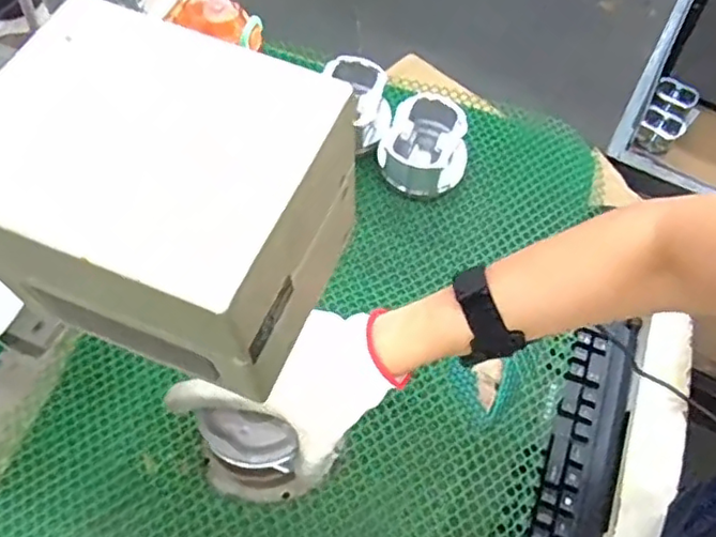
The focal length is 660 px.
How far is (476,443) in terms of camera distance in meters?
0.579

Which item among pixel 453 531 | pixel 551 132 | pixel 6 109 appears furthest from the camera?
pixel 551 132

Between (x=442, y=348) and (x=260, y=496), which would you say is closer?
(x=442, y=348)

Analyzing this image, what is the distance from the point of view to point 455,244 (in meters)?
0.686

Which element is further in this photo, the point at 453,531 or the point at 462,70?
the point at 462,70

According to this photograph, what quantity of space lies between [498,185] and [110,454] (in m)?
0.467

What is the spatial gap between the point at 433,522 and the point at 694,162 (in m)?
1.345

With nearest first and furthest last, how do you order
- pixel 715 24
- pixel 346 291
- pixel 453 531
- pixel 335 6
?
pixel 453 531 < pixel 346 291 < pixel 715 24 < pixel 335 6

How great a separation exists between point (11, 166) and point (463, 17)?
220.8 centimetres

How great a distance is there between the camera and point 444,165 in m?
0.677

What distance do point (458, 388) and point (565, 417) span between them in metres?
0.149

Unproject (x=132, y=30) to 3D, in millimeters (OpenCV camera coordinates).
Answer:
(-81, -85, 244)

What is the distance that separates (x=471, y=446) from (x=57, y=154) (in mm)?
448

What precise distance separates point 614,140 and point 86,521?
78.3 centimetres

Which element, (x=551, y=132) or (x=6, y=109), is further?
(x=551, y=132)

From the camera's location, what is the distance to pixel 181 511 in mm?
554

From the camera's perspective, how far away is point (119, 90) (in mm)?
238

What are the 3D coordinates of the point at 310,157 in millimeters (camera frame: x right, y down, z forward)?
(-15, -36, 219)

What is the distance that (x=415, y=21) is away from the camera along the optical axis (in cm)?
224.4

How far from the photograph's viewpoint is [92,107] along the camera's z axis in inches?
9.25

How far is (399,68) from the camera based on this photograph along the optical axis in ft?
6.214

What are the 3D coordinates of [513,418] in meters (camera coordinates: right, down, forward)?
(0.143, 0.138, 0.601)

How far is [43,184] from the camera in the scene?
0.218 meters
